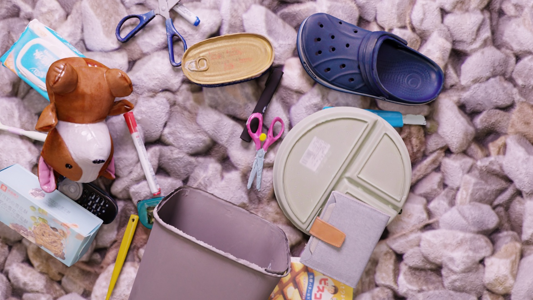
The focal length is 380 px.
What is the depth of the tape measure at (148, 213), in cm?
63.8
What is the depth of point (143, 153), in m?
0.631
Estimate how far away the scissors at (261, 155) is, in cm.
64.1
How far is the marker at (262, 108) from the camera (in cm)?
63.8
